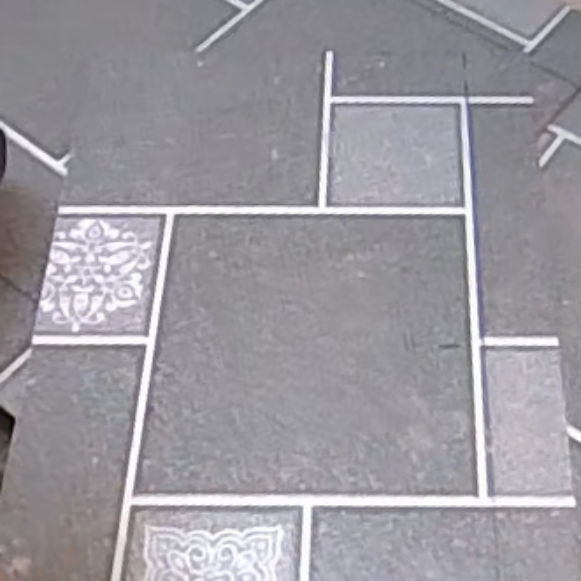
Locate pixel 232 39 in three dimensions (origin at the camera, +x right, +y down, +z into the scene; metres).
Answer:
(-0.043, -0.191, 0.753)

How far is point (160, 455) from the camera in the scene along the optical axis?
579 millimetres

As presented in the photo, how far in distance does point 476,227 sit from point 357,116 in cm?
12.7

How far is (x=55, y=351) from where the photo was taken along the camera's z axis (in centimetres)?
62.3

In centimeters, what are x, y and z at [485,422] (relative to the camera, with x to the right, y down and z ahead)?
(11.4, 7.6, 57.2)

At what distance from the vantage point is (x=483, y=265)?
624 mm

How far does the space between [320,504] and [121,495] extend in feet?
0.36

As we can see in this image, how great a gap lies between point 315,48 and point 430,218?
0.17m

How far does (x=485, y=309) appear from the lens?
1.997 feet

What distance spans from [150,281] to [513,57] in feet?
1.04

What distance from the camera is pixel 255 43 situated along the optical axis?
74.6cm

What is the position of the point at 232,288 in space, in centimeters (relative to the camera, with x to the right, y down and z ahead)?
(-3.6, -0.2, 63.3)

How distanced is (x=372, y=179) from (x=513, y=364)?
163mm

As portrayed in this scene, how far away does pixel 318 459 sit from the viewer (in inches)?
22.43

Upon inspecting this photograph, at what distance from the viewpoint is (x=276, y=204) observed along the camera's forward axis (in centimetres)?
66.4

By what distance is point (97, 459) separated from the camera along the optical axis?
58.1cm

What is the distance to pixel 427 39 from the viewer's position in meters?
0.74

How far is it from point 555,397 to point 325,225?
187 mm
